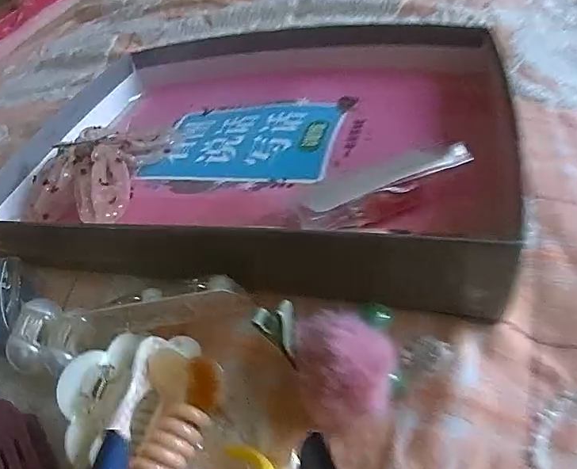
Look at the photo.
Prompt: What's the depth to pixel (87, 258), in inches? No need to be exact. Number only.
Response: 9

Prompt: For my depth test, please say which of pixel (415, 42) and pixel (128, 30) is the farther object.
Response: pixel (128, 30)

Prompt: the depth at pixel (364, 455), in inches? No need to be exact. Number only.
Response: 6

